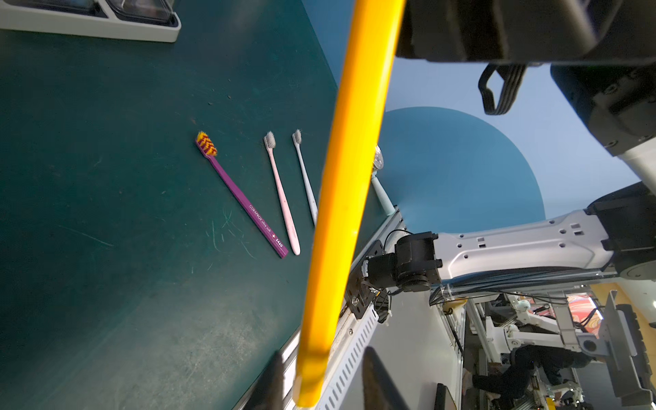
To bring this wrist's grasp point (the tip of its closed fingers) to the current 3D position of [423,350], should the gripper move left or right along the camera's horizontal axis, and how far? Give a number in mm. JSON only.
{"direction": "right", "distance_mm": 264}

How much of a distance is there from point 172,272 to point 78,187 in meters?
0.096

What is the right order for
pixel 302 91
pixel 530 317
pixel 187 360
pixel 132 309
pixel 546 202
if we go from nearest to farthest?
pixel 132 309 < pixel 187 360 < pixel 302 91 < pixel 546 202 < pixel 530 317

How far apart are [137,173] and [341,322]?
33.0cm

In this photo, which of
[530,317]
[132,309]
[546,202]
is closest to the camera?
[132,309]

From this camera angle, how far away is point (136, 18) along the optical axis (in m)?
0.239

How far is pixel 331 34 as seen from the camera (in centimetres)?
58.6

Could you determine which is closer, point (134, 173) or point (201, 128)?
point (134, 173)

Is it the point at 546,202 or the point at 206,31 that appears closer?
the point at 206,31

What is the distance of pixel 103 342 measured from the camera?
176 millimetres

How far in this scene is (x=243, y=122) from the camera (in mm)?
333

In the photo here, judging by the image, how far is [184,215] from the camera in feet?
0.794

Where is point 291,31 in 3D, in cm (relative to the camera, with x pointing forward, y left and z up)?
(49.6, 6.8, 38.8)

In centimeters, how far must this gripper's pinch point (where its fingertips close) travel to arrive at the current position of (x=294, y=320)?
23.7

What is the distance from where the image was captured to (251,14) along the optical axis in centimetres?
41.0

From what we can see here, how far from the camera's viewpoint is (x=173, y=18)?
270 mm

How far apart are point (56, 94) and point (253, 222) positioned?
199 mm

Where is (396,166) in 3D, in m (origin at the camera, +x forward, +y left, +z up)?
(0.665, -0.213, 0.152)

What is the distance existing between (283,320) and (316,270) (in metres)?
0.268

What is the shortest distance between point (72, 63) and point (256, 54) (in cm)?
25.7

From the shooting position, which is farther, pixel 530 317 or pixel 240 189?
pixel 530 317

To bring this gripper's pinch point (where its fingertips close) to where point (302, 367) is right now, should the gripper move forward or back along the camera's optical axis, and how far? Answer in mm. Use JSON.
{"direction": "back", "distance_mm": 23}

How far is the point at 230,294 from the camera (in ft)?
0.850

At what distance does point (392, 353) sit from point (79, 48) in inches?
24.22

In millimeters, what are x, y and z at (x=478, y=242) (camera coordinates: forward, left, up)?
(355, -240, -28)

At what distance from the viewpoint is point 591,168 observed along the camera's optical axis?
504 mm

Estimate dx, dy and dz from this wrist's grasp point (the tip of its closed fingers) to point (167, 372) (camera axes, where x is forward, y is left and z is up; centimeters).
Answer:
(10.6, 13.7, -7.2)
